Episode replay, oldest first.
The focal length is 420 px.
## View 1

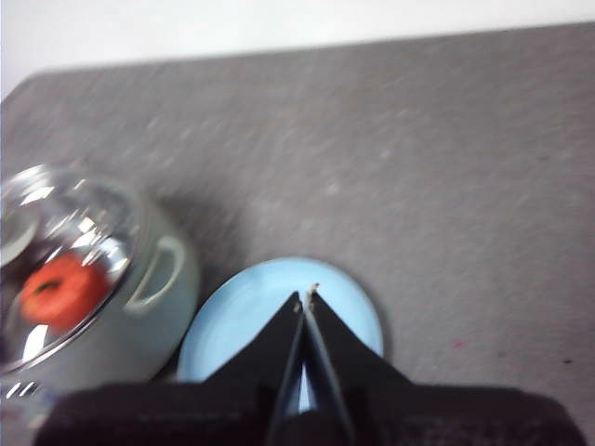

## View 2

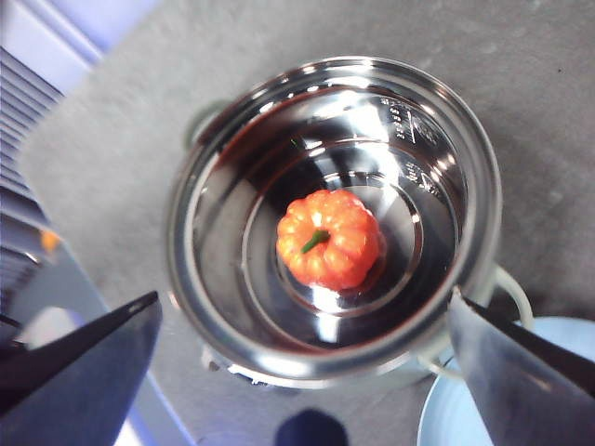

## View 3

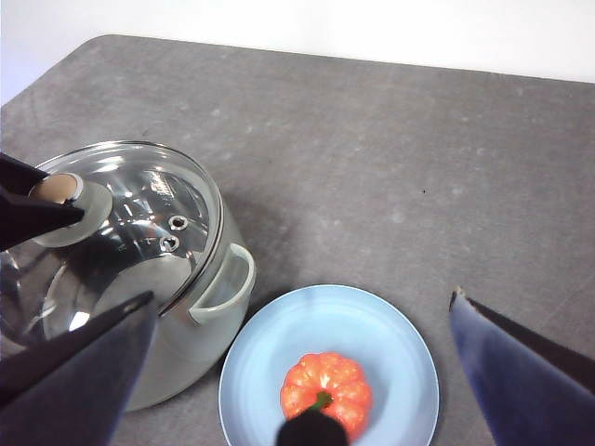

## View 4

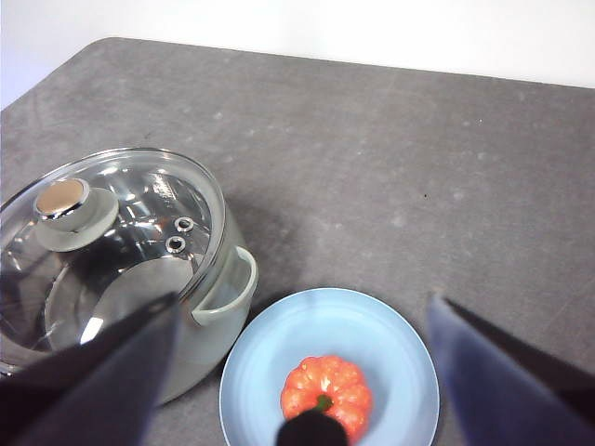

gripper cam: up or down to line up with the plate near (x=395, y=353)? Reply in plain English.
It has to go down to point at the plate near (x=395, y=353).
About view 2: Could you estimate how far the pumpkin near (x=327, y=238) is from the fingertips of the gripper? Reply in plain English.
It measures 17.4 cm.
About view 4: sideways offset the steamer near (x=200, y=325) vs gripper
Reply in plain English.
It's 8.7 cm to the left.
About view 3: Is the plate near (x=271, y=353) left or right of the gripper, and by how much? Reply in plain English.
I'd say 3.4 cm to the left.
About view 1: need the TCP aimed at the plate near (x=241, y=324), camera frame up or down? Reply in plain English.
It's down.
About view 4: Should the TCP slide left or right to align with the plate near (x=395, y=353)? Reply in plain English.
It's right for the plate near (x=395, y=353).
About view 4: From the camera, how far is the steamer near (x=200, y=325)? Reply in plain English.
About 35.2 cm from the camera.
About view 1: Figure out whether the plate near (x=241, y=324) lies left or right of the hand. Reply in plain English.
The answer is left.
